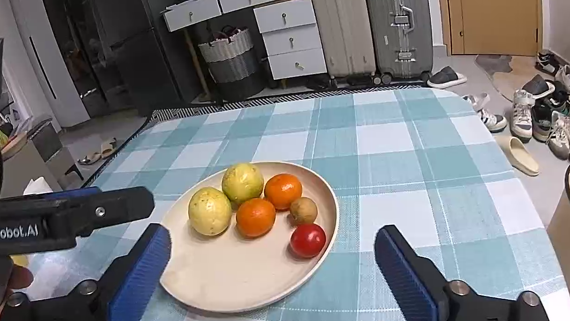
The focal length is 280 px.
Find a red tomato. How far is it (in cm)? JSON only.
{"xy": [307, 239], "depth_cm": 23.2}
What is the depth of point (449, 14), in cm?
153.3
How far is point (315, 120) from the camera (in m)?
0.46
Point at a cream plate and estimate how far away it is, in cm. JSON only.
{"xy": [241, 279], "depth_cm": 24.2}
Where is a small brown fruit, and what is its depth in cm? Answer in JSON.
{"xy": [302, 209], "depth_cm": 26.4}
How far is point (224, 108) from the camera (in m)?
1.77
